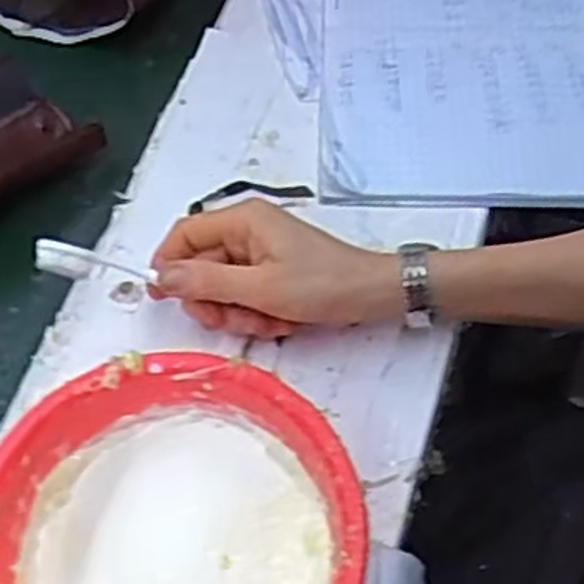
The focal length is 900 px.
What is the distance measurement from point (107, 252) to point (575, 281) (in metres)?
0.298

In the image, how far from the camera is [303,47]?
0.680 meters

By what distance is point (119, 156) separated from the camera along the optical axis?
0.706 m

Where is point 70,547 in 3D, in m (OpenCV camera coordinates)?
(-0.119, 0.137, 0.478)

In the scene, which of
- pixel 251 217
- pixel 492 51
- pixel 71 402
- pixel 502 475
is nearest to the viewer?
pixel 71 402

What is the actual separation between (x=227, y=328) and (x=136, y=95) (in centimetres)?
24.4

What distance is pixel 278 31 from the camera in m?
0.688

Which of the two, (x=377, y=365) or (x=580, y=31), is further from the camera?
(x=580, y=31)

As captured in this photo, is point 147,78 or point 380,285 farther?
point 147,78

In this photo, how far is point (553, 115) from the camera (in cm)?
63.9

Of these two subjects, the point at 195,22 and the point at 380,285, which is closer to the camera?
the point at 380,285

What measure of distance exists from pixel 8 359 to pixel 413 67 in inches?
13.80

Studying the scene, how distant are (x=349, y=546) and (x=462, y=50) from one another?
398 millimetres

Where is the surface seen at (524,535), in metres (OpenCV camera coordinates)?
(0.144, 0.151, 0.553)

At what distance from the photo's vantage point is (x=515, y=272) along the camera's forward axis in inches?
20.14

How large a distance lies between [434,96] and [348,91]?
6.2 centimetres

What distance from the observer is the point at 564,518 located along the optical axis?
0.526 m

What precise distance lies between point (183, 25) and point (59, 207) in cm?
19.0

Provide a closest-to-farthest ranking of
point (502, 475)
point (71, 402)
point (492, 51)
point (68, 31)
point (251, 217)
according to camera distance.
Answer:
point (71, 402) < point (251, 217) < point (502, 475) < point (492, 51) < point (68, 31)

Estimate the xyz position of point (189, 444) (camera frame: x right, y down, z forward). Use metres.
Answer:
(-0.058, 0.085, 0.503)

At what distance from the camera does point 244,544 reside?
47.8cm

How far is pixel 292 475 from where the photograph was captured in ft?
1.587

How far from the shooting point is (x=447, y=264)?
518mm
